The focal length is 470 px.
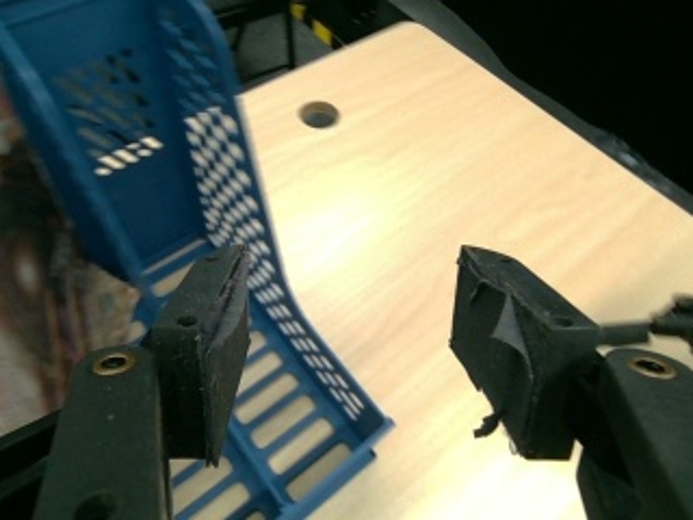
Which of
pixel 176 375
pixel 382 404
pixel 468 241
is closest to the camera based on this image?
pixel 176 375

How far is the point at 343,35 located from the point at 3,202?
162.0 cm

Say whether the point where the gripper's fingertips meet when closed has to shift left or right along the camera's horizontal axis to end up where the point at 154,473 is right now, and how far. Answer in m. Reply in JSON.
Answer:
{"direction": "left", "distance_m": 0.022}

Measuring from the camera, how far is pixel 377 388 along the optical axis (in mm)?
412

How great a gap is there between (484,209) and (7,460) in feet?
1.707

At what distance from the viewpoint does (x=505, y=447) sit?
15.71 inches

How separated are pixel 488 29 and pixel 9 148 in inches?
61.40

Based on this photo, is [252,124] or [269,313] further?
[252,124]

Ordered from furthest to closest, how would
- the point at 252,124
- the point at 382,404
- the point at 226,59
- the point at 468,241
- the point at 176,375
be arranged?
the point at 252,124 > the point at 468,241 > the point at 382,404 > the point at 226,59 > the point at 176,375

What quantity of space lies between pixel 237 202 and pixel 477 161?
0.345 metres

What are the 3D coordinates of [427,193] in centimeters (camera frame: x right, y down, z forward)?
(9.0, -7.4, 53.6)

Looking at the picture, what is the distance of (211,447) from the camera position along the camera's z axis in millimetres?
76

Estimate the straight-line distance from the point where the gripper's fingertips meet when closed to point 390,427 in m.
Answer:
0.220

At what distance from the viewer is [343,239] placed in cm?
49.0

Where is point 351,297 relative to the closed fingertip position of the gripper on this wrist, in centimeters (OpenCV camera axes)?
(0.3, 2.9, 34.2)

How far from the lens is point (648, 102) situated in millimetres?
1309

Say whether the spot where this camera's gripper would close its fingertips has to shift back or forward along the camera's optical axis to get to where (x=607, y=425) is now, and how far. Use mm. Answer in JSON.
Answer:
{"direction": "back", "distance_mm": 44}

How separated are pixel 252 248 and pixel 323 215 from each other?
15.8 cm

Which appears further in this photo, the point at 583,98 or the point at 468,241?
the point at 583,98

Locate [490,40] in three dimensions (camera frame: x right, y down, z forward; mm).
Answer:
(456, -700, 1526)

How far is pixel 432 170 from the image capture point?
556 millimetres

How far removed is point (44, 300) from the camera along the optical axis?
27.0 centimetres

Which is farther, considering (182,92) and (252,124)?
(252,124)

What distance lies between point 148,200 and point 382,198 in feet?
0.819

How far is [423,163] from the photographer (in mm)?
560

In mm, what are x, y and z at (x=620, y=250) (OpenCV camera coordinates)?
(293, -10, 524)

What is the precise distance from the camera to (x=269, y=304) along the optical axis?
0.400m
